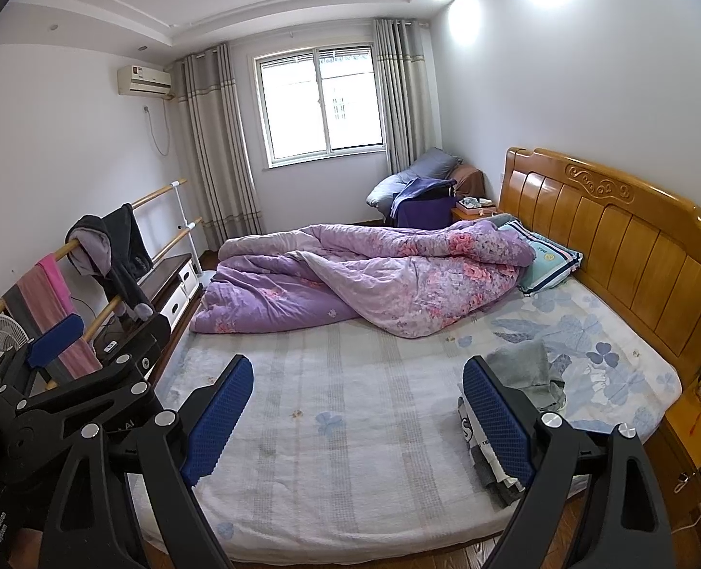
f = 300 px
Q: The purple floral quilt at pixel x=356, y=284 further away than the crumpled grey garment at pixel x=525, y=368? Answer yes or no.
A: Yes
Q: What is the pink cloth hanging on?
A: A wooden rail
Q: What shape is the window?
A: Roughly rectangular
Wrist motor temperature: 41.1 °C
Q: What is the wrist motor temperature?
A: The wrist motor temperature is 41.1 °C.
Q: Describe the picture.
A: A bedroom with a large bed, a rumpled floral quilt, folded clothes, a clothes rack on the left and a curtained window, seen past black gripper jaws with blue pads.
